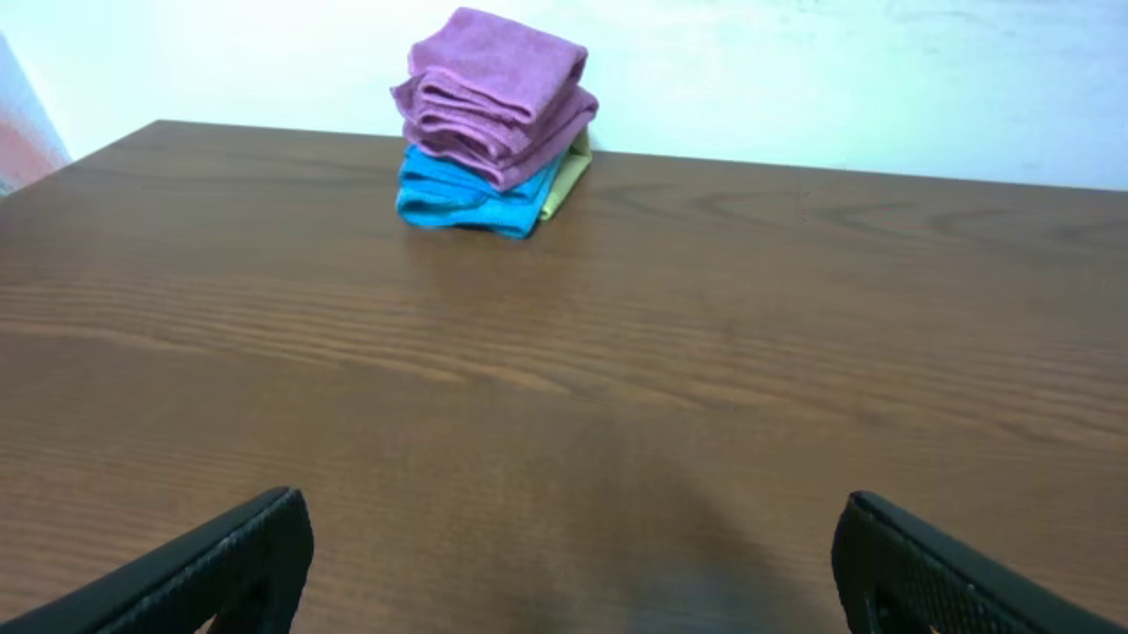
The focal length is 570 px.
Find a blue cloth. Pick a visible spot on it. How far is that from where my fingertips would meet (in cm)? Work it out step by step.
Where the fingertips would meet: at (562, 520), depth ≈ 9.5 cm
Blue cloth: at (448, 199), depth ≈ 45.2 cm
Ahead = object depth − fingertip depth = 45.2 − 9.5 = 35.7 cm
Right of the fingertips ≈ -9.4 cm
Down from the fingertips ≈ -12.7 cm
Total distance = √(ahead² + right² + down²) = √(35.7² + (-9.4)² + (-12.7)²) = 39.0 cm
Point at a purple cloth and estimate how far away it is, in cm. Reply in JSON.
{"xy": [496, 104], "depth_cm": 40.4}
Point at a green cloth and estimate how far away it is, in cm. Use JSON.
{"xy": [573, 168], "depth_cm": 54.1}
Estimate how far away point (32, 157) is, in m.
0.674
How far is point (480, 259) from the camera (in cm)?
43.6
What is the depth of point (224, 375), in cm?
33.4
